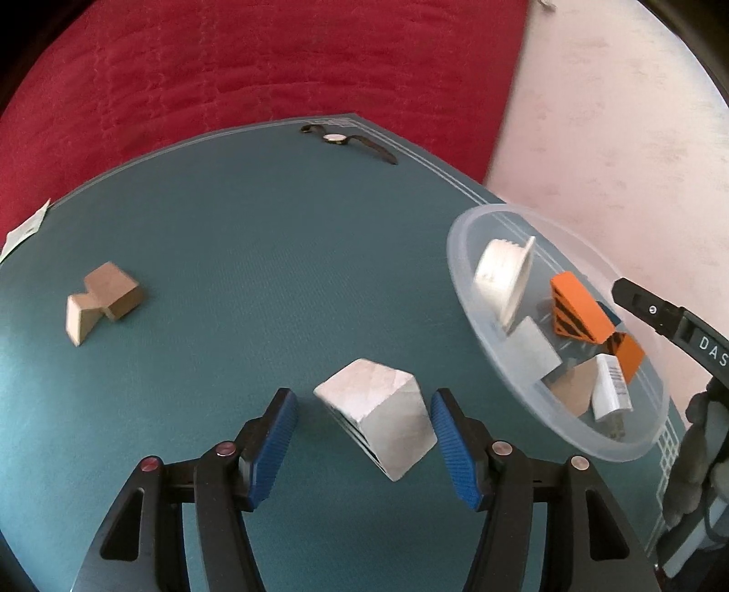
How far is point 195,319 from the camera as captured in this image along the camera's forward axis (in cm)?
14.4

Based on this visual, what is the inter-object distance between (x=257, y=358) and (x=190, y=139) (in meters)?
0.462

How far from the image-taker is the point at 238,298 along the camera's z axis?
158 millimetres

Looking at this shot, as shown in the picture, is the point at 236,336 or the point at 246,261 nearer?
the point at 236,336

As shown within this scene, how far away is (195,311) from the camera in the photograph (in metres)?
0.147

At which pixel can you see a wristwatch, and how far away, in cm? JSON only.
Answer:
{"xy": [340, 139], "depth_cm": 33.0}

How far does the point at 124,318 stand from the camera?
0.135m

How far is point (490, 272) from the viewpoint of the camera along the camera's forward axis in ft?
0.446

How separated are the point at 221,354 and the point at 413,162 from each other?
322 mm

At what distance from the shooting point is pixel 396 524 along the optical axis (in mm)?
97

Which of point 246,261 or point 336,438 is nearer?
point 336,438

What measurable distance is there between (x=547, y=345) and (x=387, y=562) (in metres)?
0.125

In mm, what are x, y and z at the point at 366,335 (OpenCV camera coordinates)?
(0, 8, 153)

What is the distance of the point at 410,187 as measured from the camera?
10.73 inches

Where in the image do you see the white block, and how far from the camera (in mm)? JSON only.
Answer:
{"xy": [381, 426], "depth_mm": 100}

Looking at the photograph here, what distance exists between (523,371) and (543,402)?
1.8cm

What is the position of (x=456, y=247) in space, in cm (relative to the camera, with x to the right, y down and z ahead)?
(5.4, -4.5, 16.0)

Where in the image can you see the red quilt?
[274,59]

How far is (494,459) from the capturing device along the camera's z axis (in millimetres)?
69

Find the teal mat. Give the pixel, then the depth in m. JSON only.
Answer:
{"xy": [228, 255], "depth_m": 0.179}

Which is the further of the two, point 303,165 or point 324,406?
point 303,165
